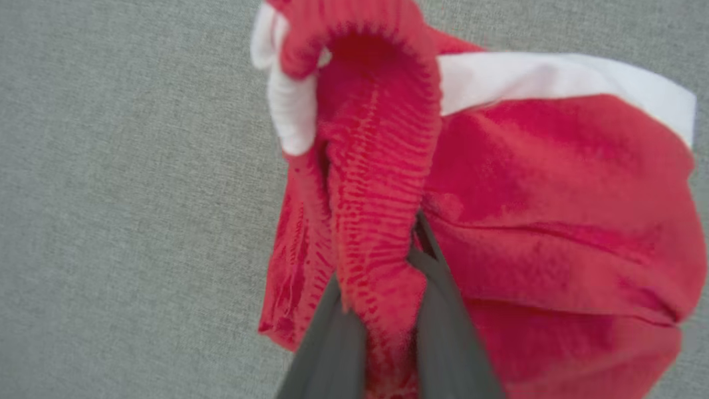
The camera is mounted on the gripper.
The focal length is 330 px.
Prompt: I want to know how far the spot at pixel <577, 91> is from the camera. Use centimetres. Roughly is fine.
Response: 13 cm

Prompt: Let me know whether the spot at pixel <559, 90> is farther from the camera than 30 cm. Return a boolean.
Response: false

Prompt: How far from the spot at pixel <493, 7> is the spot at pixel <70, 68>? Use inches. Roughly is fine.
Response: 9 in

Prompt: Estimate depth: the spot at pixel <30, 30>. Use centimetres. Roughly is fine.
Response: 19 cm

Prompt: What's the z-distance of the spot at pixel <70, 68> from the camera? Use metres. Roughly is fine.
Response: 0.18 m

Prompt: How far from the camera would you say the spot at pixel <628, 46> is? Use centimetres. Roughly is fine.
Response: 14 cm

